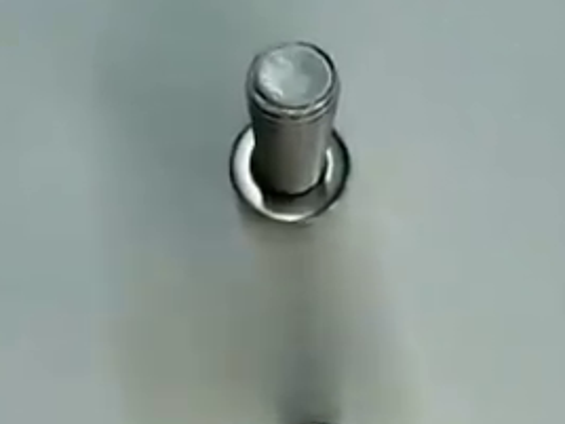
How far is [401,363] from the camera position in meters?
0.134

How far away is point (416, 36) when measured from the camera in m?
0.166

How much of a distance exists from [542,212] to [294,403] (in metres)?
0.112

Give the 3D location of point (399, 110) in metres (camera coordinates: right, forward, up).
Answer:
(0.042, 0.156, 0.037)

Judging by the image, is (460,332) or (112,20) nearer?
(460,332)

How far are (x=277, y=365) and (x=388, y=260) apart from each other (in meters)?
0.050

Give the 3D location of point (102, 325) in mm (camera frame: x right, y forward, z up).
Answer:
(-61, 138, -37)

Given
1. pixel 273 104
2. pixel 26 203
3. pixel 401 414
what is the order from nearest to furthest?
pixel 273 104
pixel 401 414
pixel 26 203

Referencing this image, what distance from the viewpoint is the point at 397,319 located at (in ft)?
0.451

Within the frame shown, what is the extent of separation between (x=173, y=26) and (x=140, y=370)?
13.1cm

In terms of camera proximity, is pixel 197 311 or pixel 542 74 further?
pixel 542 74

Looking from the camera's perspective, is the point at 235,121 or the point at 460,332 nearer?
the point at 460,332

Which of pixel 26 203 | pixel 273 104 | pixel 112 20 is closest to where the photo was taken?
pixel 273 104

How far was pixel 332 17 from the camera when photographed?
16.8 cm

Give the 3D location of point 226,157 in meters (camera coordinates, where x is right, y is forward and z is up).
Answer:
(-0.019, 0.153, 0.019)

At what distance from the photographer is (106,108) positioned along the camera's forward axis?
15.9 centimetres

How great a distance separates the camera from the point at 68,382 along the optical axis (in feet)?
0.437

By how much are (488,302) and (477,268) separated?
0.48 inches

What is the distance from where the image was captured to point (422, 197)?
148 millimetres

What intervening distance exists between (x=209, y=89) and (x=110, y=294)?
0.081 meters

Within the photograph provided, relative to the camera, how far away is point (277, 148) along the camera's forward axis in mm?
105

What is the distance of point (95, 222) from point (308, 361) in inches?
3.41

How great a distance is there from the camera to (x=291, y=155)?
10.5cm
